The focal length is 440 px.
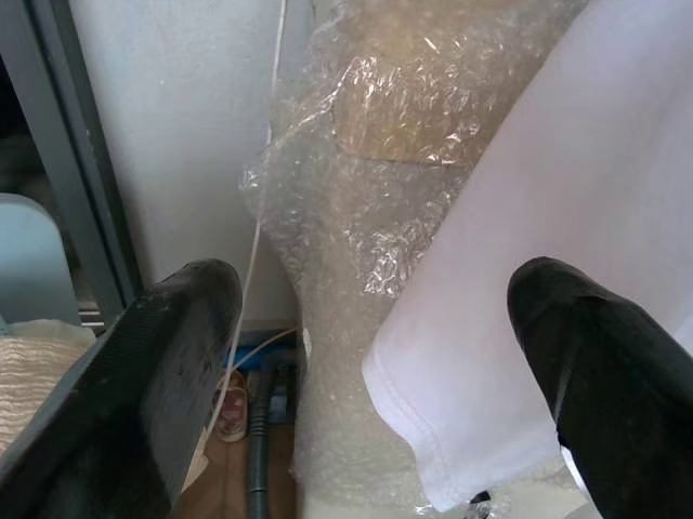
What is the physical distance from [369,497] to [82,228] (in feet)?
2.216

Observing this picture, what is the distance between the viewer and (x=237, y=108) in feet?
2.410

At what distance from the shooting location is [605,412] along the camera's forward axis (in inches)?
2.71

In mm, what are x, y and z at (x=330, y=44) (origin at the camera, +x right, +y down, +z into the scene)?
(-7, -85, 172)

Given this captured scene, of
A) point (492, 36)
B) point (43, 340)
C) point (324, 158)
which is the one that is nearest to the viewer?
point (492, 36)

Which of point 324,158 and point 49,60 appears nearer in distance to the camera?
point 324,158

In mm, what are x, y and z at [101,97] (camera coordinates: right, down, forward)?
(-390, -255, 681)

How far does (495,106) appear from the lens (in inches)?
6.65

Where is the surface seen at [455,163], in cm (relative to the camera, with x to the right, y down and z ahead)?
(4.3, -3.9, 17.8)

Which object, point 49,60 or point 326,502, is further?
point 49,60

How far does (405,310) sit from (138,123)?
0.692 meters

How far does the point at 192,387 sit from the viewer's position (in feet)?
0.241

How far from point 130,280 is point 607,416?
3.049 ft

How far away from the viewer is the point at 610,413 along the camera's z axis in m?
0.068

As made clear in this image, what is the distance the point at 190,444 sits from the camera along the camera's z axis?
0.244 feet

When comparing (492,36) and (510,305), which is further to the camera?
(492,36)

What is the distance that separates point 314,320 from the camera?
0.836 ft

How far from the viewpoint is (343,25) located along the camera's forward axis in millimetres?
168

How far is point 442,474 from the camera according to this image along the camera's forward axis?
18.4 cm

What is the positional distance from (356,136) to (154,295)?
0.411 ft

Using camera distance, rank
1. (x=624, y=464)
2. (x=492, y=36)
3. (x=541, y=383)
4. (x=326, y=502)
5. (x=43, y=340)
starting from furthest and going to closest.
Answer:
(x=326, y=502) → (x=43, y=340) → (x=492, y=36) → (x=541, y=383) → (x=624, y=464)

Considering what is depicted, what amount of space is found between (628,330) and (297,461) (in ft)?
1.041

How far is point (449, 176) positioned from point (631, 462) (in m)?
0.133
